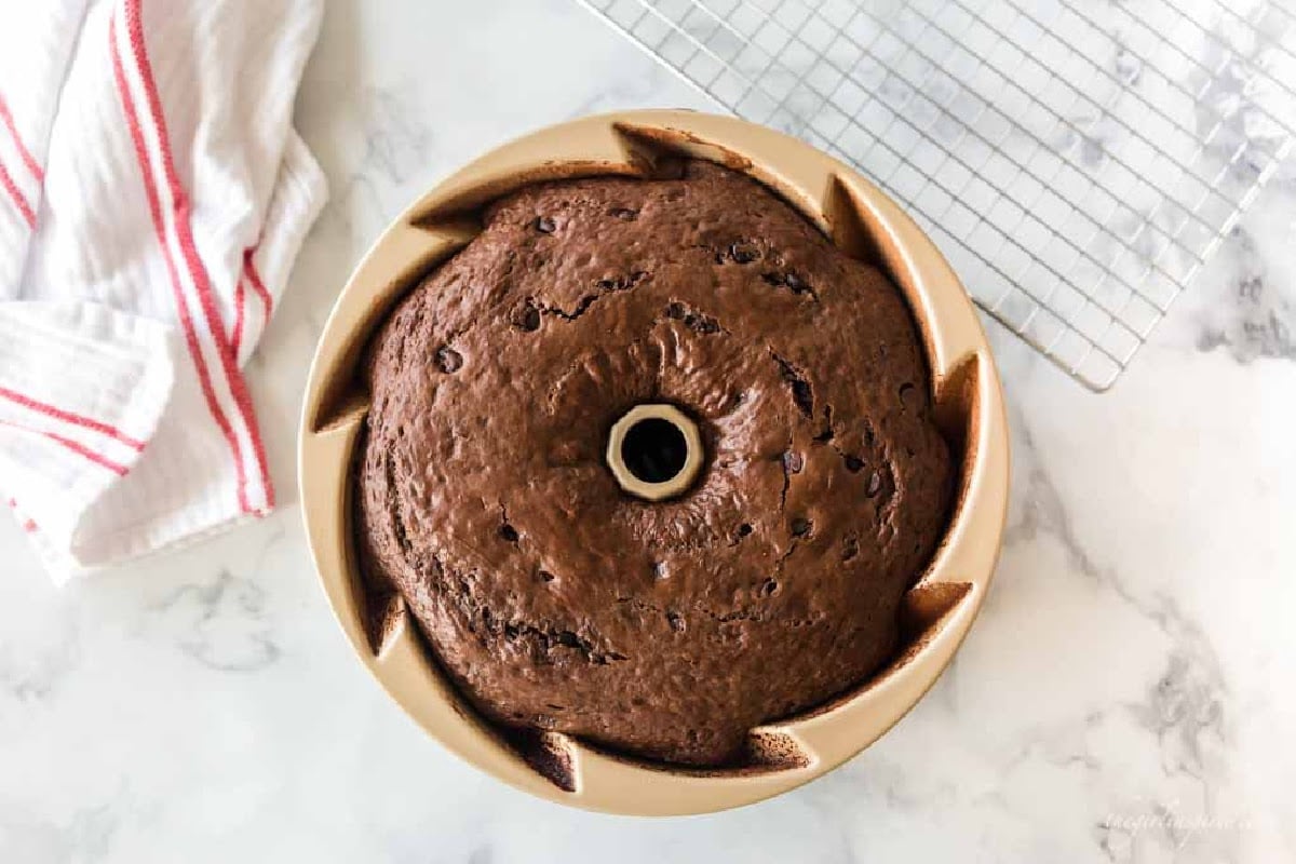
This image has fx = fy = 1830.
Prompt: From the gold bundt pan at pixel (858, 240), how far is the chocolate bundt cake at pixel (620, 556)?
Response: 0.160 m

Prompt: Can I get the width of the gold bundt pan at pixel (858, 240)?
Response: 0.263 m

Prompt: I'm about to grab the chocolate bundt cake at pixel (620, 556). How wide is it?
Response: 0.216 m

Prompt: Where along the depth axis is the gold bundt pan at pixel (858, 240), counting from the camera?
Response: 0.713 m

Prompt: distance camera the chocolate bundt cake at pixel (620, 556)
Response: 0.659 m

